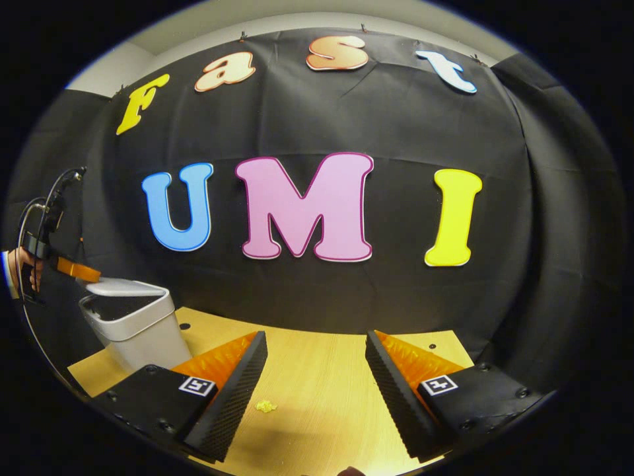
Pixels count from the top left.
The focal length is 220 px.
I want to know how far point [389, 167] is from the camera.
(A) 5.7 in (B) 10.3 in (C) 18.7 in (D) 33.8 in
C
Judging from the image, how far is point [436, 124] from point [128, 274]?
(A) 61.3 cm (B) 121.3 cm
B
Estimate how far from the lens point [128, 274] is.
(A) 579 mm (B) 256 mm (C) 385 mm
A
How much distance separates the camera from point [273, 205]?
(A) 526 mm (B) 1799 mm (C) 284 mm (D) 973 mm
A
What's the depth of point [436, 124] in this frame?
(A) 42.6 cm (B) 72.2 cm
A
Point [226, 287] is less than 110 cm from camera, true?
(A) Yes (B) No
A
